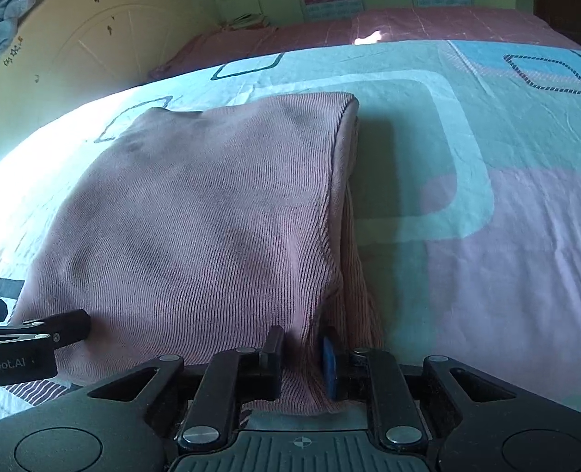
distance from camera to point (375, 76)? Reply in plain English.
Roughly 0.349m.

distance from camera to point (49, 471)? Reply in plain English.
Roughly 0.037m.

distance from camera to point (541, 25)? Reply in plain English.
Roughly 1.034m.

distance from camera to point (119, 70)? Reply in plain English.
Roughly 1.196m.

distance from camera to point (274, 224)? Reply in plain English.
Roughly 0.182m.

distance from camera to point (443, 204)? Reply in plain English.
Roughly 0.203m.

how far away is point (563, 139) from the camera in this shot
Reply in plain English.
It's 0.218m away.

